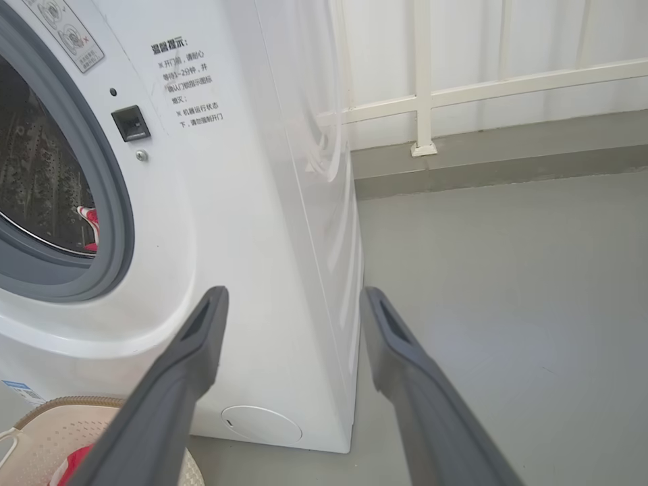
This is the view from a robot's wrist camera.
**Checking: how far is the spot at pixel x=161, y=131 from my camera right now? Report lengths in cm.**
20.2

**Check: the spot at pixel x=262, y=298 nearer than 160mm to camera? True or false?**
false

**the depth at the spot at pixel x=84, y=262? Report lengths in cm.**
37.2

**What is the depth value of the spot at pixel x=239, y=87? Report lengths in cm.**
16.7

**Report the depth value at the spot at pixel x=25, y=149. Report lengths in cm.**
47.9

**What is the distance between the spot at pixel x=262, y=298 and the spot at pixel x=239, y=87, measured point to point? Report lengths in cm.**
15.1

